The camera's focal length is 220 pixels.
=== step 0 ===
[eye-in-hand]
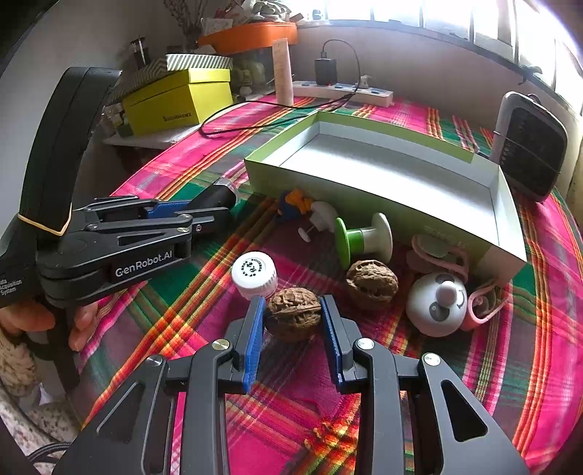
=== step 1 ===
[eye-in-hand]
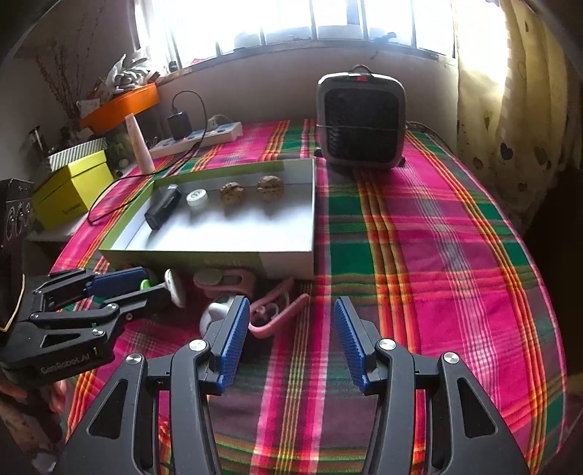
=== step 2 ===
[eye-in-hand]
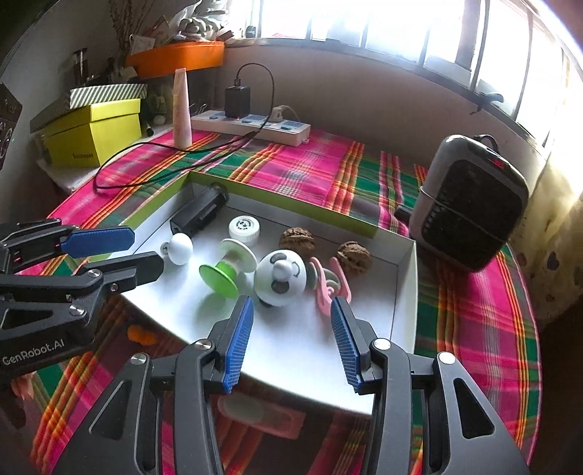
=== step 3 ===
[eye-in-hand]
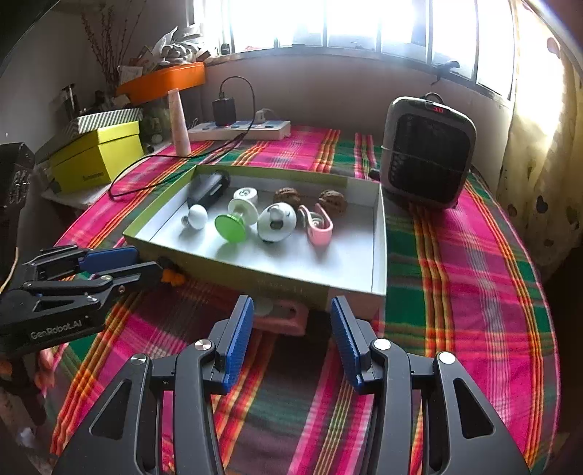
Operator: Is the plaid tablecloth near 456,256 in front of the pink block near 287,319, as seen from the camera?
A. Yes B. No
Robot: B. No
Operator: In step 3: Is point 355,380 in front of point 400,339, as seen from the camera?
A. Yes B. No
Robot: A. Yes
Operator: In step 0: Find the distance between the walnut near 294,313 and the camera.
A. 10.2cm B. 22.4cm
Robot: A. 10.2cm
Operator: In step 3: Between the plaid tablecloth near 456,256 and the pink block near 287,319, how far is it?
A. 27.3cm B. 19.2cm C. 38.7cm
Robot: B. 19.2cm
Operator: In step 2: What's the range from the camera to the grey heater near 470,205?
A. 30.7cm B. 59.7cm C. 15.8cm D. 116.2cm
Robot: C. 15.8cm
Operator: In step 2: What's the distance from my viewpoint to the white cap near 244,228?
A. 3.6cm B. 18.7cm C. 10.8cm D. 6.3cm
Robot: B. 18.7cm
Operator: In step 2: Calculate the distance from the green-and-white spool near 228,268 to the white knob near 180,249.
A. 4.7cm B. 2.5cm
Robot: A. 4.7cm
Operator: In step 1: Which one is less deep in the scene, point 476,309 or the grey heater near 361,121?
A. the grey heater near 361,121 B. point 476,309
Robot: B. point 476,309
